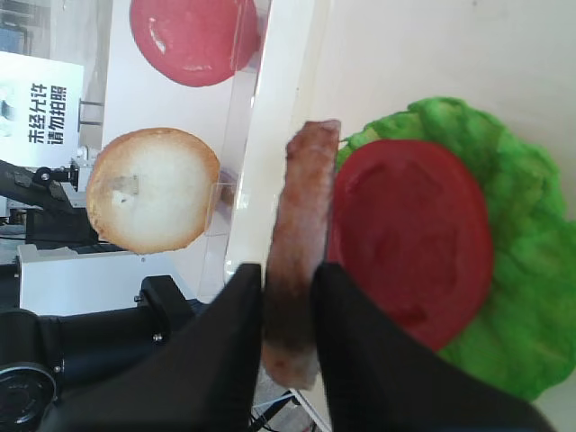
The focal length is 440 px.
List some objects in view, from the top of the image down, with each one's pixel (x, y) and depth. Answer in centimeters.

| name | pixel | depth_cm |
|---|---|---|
| red tomato slice | [191, 42] | 28.0 |
| white paper sign | [40, 98] | 250.2 |
| bread bun | [149, 190] | 30.8 |
| red tomato slice | [410, 226] | 16.4 |
| green lettuce leaf | [522, 341] | 13.9 |

